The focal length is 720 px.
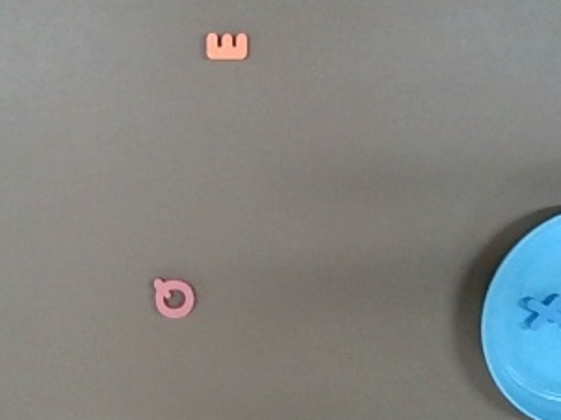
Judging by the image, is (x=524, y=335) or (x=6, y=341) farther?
(x=524, y=335)

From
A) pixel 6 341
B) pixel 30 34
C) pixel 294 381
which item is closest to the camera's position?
pixel 30 34

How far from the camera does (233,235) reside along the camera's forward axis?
1.979 feet

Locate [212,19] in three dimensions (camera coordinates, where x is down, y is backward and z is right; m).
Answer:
(-0.153, -0.572, -0.055)

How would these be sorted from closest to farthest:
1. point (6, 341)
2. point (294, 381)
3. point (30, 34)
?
point (30, 34), point (6, 341), point (294, 381)

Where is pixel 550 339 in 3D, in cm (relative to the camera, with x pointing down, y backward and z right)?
(11.2, -65.2, 23.3)

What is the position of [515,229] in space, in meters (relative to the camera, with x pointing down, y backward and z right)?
(0.016, -0.636, 0.199)

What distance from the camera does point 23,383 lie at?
0.60 metres

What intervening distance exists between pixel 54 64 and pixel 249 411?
0.34m

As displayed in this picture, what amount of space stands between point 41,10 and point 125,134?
0.12 metres

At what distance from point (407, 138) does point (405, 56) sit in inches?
2.64

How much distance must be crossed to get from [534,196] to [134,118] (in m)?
0.34

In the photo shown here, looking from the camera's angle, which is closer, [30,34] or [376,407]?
[30,34]

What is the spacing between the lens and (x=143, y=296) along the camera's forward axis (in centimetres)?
60.2

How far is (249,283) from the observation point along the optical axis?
0.61m

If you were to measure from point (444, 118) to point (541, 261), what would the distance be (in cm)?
15.0

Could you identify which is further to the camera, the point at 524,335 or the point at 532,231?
the point at 524,335

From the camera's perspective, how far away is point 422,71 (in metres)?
0.60

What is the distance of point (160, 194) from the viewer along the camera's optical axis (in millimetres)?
589

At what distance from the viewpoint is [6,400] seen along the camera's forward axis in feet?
1.97

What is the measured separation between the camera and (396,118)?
0.60 meters

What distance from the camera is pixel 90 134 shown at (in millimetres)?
573
